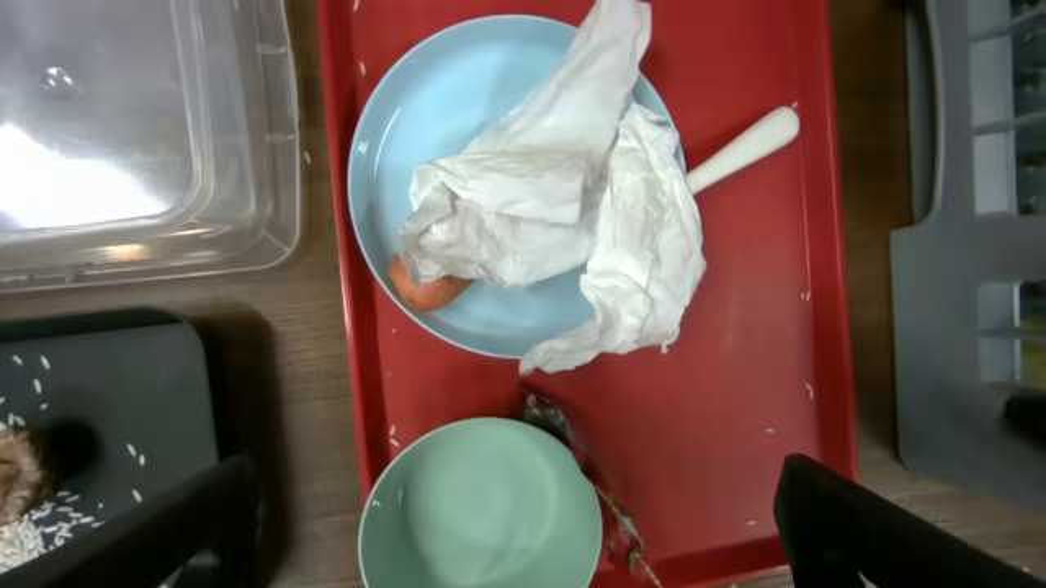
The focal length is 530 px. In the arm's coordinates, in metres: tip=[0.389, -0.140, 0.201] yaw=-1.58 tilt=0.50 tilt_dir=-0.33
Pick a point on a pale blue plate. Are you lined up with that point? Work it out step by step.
Pale blue plate: pixel (455, 84)
Spot straight below the gripper: (459, 360)
Error right in the picture ≈ -0.005 m
Error up in the picture ≈ 0.153 m
Picture right, in the arm's axes = (cos(yaw), sin(yaw)) = (cos(-1.58), sin(-1.58)) = (-0.009, -1.000)
Picture up, in the arm's axes = (-sin(yaw), cos(yaw)) = (1.000, -0.009)
Move = error right × picture right + error up × picture up = -0.005 × (-0.009, -1.000) + 0.153 × (1.000, -0.009) = (0.153, 0.004) m
Target = tip + move = (0.389, -0.140) + (0.153, 0.004) = (0.542, -0.136) m
Distance to move = √(0.153² + 0.004²) = 0.153 m
Lined up (within 0.02 m)? 0.153 ≥ 0.02, so no
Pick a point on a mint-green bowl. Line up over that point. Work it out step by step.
Mint-green bowl: pixel (481, 513)
Spot straight below the gripper: (459, 360)
Error right in the picture ≈ 0.013 m
Error up in the picture ≈ -0.087 m
Picture right, in the arm's axes = (cos(yaw), sin(yaw)) = (cos(-1.58), sin(-1.58)) = (-0.009, -1.000)
Picture up, in the arm's axes = (-sin(yaw), cos(yaw)) = (1.000, -0.009)
Move = error right × picture right + error up × picture up = 0.013 × (-0.009, -1.000) + (-0.087) × (1.000, -0.009) = (-0.087, -0.012) m
Target = tip + move = (0.389, -0.140) + (-0.087, -0.012) = (0.302, -0.152) m
Distance to move = √((-0.087)² + (-0.012)²) = 0.088 m
Lined up before the move (within 0.02 m)? 0.088 ≥ 0.02, so no
